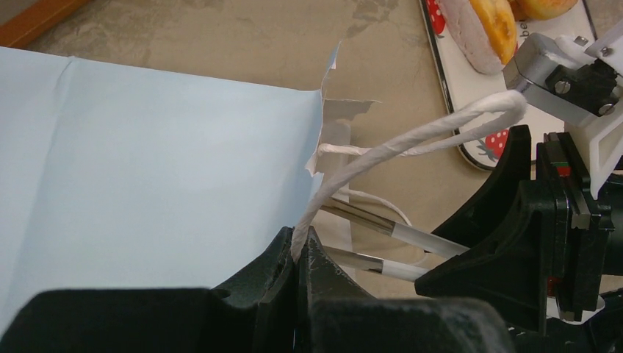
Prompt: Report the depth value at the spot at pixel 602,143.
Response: 14.3 centimetres

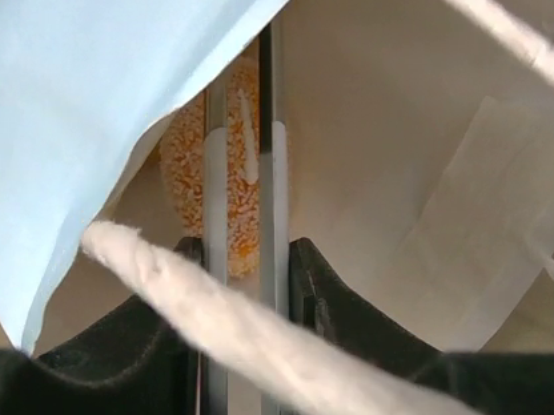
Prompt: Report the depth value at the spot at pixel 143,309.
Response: 9.5 centimetres

